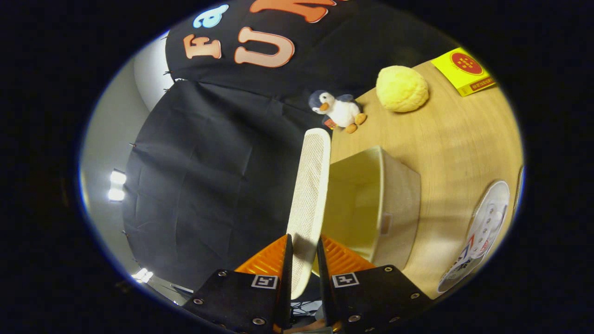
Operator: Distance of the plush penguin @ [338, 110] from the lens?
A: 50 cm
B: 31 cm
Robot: A
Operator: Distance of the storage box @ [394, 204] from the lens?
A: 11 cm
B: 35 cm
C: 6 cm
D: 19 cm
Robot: D
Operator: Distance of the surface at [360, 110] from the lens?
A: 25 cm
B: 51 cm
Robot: B
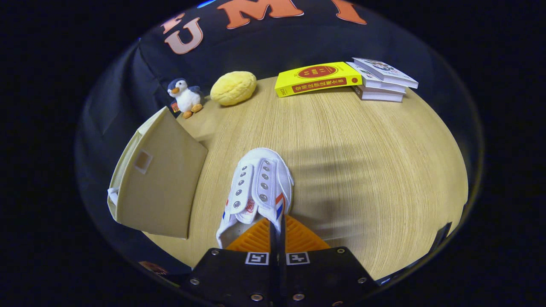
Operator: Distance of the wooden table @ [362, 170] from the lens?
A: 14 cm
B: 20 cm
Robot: B
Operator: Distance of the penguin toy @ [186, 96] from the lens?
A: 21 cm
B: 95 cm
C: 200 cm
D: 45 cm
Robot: D
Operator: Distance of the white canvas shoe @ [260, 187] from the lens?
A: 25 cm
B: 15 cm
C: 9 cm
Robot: B
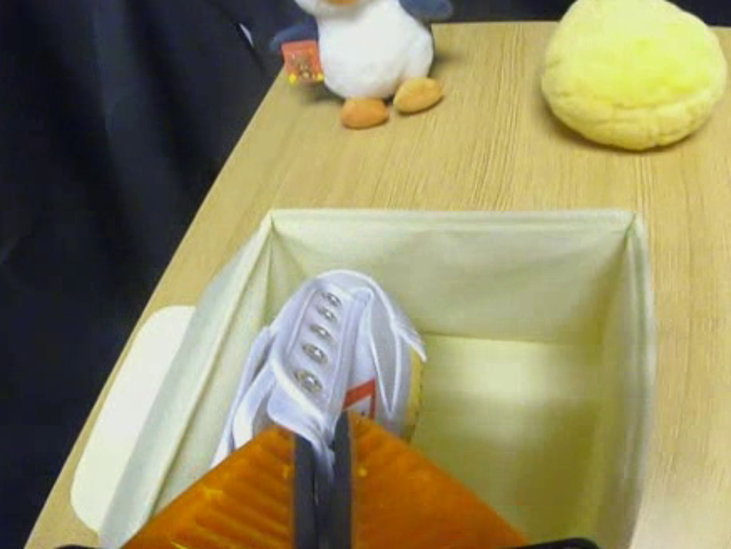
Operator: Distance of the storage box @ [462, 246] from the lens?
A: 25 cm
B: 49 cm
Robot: A
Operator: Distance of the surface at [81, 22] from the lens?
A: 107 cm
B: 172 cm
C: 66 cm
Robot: C
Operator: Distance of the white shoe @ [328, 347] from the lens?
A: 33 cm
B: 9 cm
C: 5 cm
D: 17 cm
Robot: D
